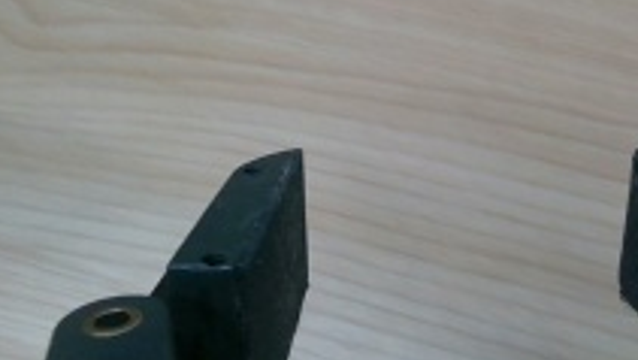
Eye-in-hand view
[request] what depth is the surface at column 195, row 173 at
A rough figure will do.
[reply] 18 cm.
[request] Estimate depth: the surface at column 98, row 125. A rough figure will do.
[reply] 20 cm.
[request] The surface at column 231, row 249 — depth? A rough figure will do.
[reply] 8 cm.
